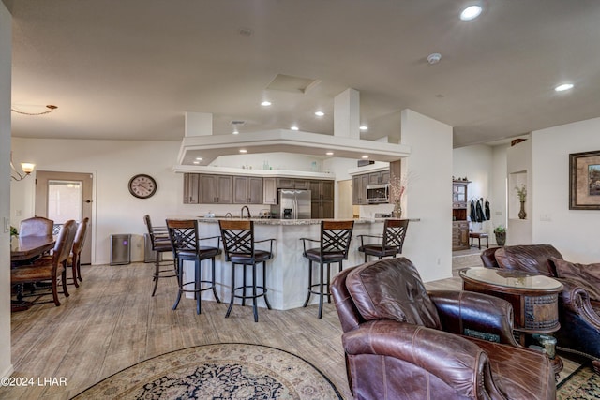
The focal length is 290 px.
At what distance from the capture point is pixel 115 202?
6312 millimetres

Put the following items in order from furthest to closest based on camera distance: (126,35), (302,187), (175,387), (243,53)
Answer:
(302,187) > (243,53) > (126,35) > (175,387)

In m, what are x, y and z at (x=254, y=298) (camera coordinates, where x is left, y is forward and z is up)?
(0.51, 3.25, -1.11)

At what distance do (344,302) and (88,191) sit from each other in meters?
6.50

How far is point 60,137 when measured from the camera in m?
5.81

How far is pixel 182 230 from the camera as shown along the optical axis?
3.94 metres

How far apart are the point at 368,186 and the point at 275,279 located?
144 inches

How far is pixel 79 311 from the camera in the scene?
11.3ft

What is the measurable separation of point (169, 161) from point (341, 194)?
4.63 m

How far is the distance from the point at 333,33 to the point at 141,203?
5759 millimetres

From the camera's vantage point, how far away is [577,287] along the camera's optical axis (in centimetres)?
234

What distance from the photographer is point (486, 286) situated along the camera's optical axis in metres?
2.29

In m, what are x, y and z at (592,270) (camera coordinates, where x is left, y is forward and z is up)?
(-2.83, 2.79, -0.68)

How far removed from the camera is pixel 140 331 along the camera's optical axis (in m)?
2.94

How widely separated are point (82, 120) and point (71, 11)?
3.15 metres

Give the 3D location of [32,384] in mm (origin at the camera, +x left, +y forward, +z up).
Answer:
(1924, 2074, -1328)

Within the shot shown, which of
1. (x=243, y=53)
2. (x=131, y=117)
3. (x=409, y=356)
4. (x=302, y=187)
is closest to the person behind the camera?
(x=409, y=356)

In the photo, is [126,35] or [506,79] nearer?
[126,35]

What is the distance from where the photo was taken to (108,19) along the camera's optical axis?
2.22m

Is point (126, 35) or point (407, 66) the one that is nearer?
point (126, 35)

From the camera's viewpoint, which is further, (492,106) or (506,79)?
(492,106)

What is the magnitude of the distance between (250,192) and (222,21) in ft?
17.2

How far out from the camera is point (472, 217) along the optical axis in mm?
9328
